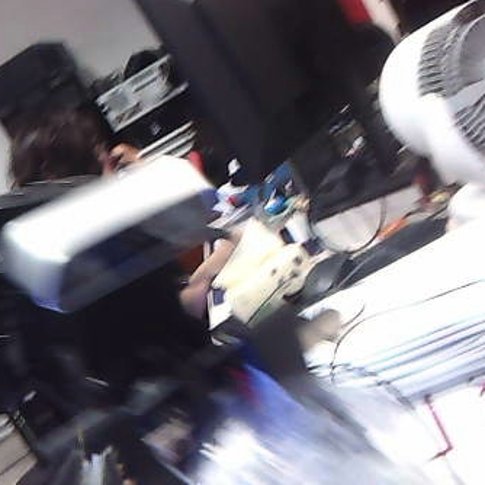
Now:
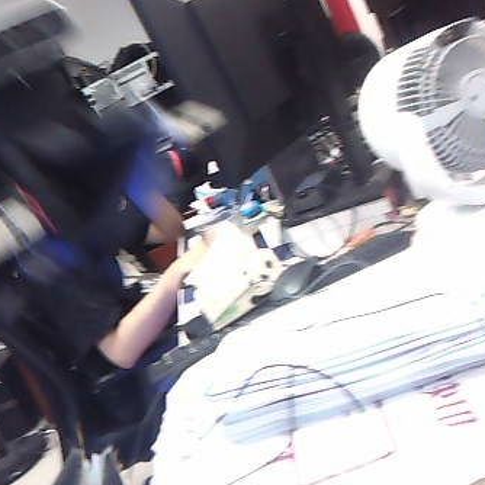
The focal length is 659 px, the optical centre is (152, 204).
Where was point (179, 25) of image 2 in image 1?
[188, 25]
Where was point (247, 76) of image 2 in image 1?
[263, 71]
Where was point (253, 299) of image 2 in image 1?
[285, 298]
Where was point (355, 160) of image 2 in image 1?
[379, 149]
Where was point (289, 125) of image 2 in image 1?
[309, 118]
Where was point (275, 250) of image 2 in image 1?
[303, 246]
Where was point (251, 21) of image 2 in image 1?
[263, 14]
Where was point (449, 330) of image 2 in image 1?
out of view
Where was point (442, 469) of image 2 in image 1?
out of view
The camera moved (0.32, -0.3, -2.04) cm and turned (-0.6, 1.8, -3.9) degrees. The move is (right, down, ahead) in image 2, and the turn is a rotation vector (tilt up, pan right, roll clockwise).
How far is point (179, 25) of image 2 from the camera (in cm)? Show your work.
In image 1: (188, 25)
Lens distortion: small
With the camera's turn undone = (188, 25) rotated by (0.6, -1.8, 3.9) degrees = (180, 20)
Shift in y = 20 - 25 = -5 px, too small to triangulate
Depth: about 93.0 cm
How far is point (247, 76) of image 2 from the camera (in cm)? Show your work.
In image 1: (263, 71)
Lens distortion: small
With the camera's turn undone = (263, 71) rotated by (0.6, -1.8, 3.9) degrees = (251, 72)
Shift in x = 251 - 247 = 4 px, too small to triangulate
Depth: about 106.9 cm
